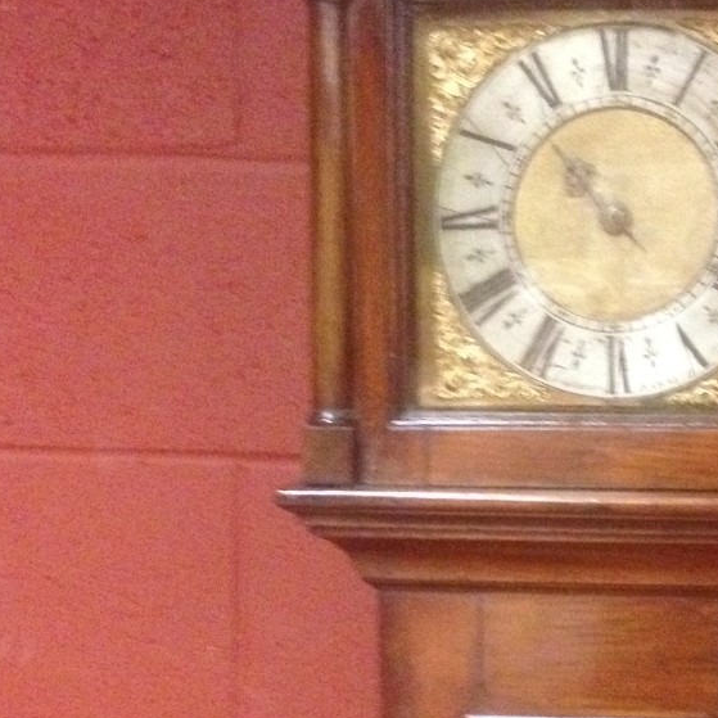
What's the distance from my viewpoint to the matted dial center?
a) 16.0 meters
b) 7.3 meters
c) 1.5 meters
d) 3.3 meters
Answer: c
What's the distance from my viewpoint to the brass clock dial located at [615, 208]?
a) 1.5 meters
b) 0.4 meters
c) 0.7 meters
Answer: a
